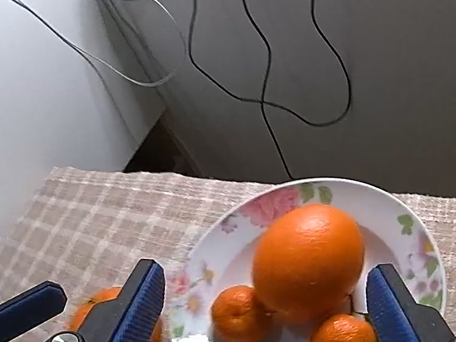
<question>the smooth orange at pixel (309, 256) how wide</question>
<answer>72 mm.</answer>
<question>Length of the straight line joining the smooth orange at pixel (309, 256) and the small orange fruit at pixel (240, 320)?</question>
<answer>63 mm.</answer>
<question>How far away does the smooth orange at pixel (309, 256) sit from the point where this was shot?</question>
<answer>201 mm.</answer>
